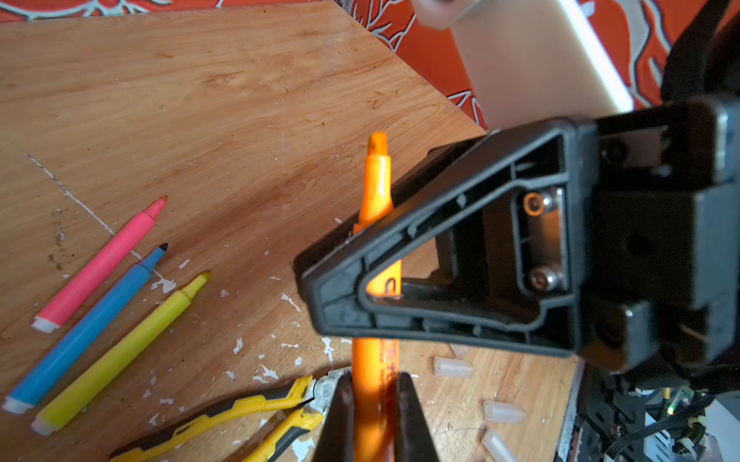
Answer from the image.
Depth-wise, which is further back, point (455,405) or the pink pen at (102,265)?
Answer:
point (455,405)
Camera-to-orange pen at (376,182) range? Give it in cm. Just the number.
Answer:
8
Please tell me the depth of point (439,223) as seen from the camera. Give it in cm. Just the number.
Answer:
8
